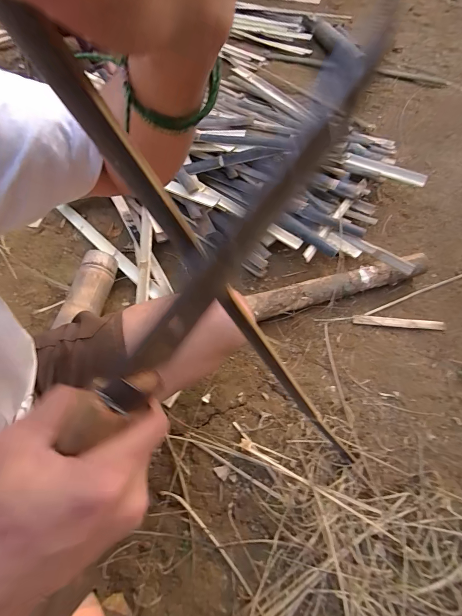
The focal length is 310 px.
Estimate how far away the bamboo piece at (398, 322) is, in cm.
82.4
